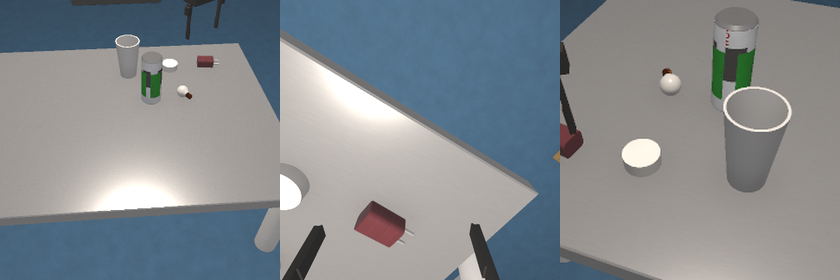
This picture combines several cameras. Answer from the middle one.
Operator: How far is the plug @ (381, 224) beyond where the jaws currently end, along the gripper axis? Reply in plain English.
Robot: 4.8 centimeters.
Operator: Along the approach direction, how far must the gripper still advance to reach the cap @ (280, 186)? Reply in plain English.
Robot: That'd be 5.5 centimeters.
Operator: The gripper must shift which way to line up with the plug @ (381, 224), left or right? Reply in plain English.
Robot: For the plug @ (381, 224), it's left.
